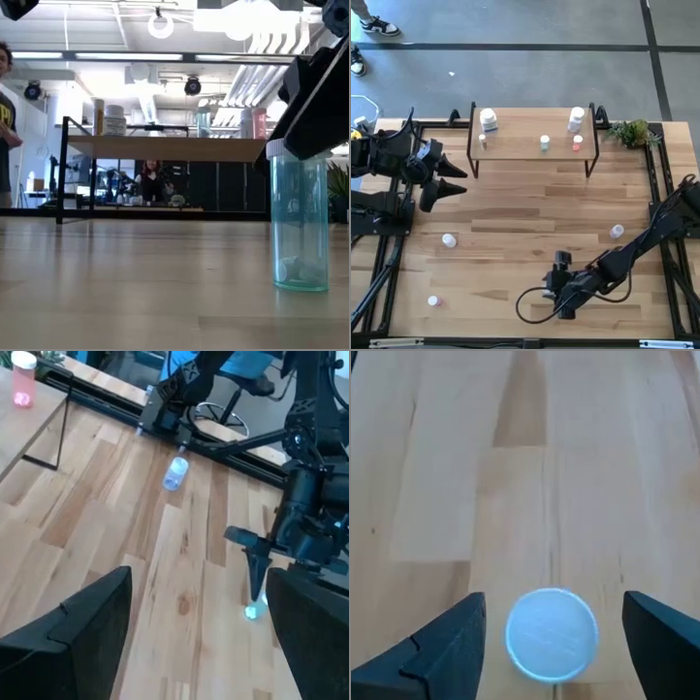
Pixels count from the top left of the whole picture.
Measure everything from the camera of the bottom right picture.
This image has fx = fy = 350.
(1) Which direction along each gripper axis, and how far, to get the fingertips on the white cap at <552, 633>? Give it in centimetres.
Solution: left 0.3 cm, down 0.4 cm, back 1.0 cm
